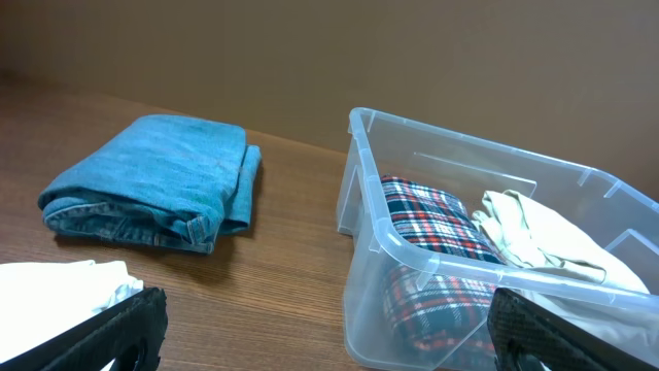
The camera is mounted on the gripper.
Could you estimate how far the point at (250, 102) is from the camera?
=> About 58.6 centimetres
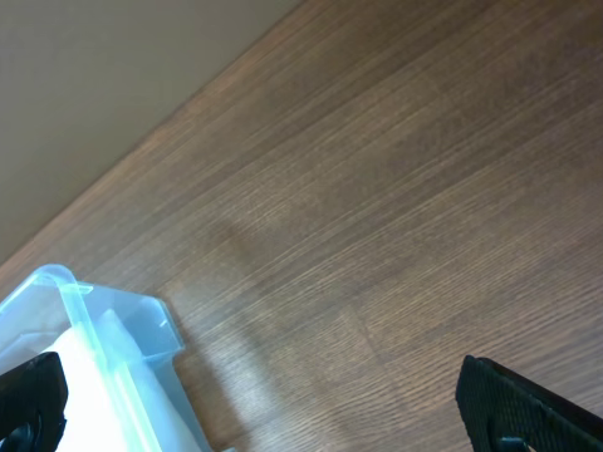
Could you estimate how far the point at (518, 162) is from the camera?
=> About 33.9 centimetres
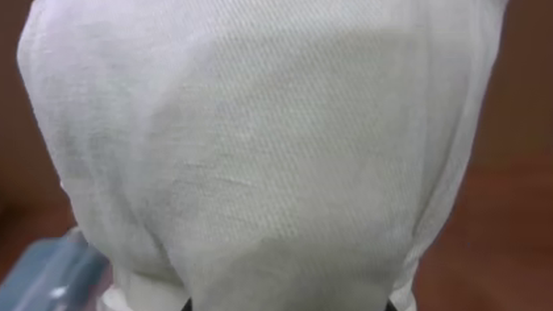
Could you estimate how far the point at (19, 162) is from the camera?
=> About 85.4 centimetres
